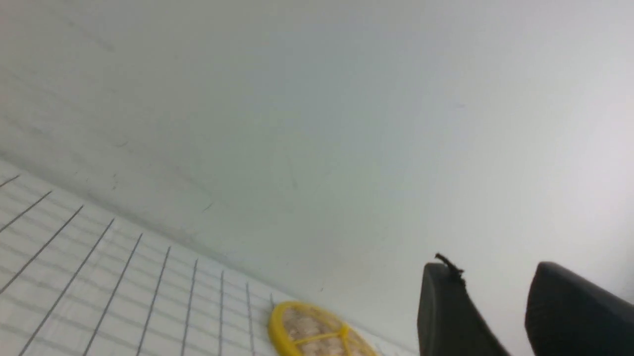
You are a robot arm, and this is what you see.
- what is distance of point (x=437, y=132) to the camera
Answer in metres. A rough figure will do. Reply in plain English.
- Point (x=437, y=132) sits about 0.73 metres away.
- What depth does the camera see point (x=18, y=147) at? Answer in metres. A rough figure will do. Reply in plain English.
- The camera is 0.60 metres from point (x=18, y=147).
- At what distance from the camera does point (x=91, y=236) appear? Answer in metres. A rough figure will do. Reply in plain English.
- Approximately 0.58 metres.
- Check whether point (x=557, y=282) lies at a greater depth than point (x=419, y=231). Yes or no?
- No
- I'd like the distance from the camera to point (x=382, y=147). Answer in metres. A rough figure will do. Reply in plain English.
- I'd say 0.72 metres.
